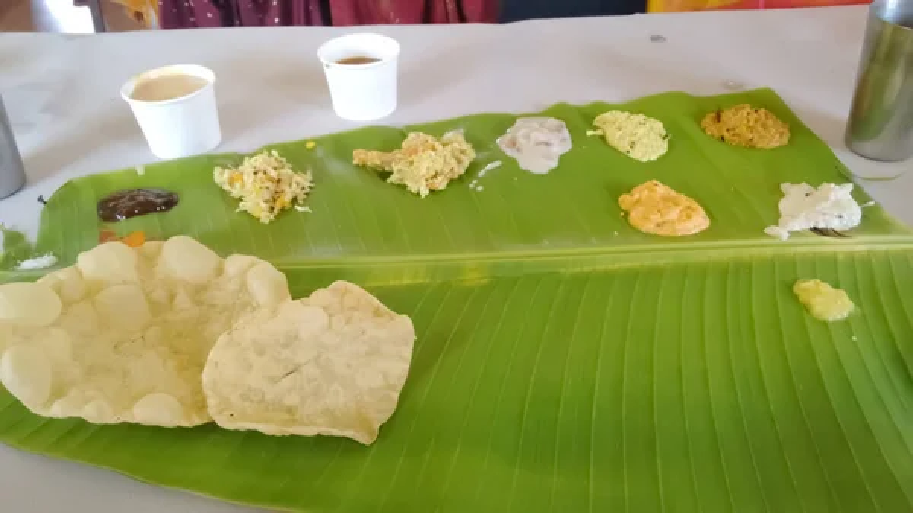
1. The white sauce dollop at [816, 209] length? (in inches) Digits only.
2.4
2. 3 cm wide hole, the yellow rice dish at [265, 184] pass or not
no
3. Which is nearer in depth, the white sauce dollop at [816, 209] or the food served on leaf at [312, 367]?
food served on leaf
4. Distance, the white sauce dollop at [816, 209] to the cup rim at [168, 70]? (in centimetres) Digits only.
44.4
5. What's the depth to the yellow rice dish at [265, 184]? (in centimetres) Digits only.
73.6
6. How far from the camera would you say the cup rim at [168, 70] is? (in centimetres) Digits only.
79.7
